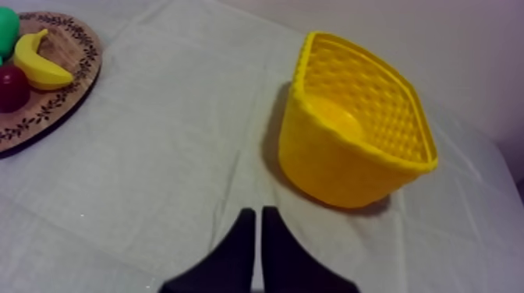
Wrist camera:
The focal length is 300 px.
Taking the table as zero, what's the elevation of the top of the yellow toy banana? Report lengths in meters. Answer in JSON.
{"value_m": 0.035}

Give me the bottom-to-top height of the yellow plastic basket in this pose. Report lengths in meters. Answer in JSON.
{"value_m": 0.106}

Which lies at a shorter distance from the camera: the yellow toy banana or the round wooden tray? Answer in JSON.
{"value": "yellow toy banana"}

